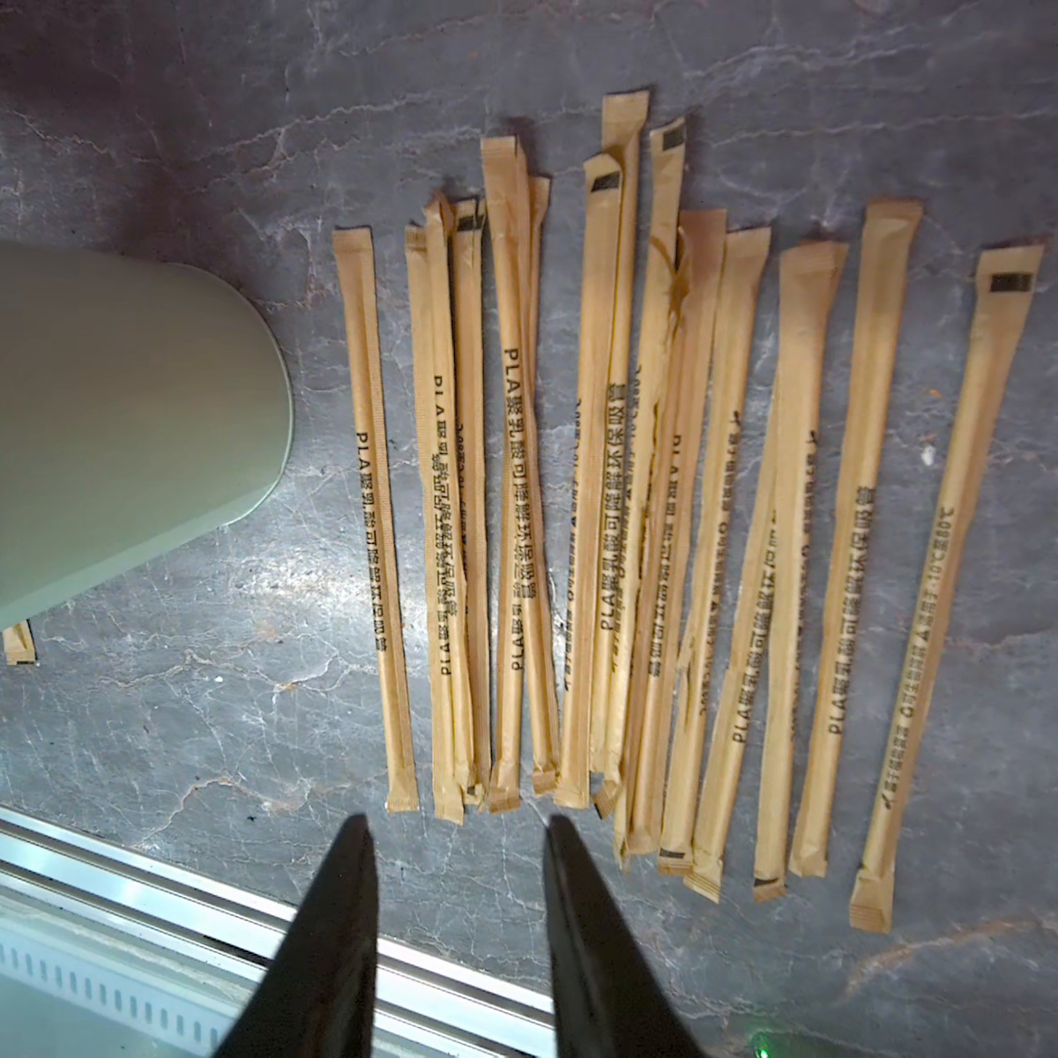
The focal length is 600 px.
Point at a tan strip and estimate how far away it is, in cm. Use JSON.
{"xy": [1006, 273], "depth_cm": 18.3}
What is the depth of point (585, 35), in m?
0.195
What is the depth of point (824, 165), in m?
0.189
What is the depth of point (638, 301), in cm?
21.1
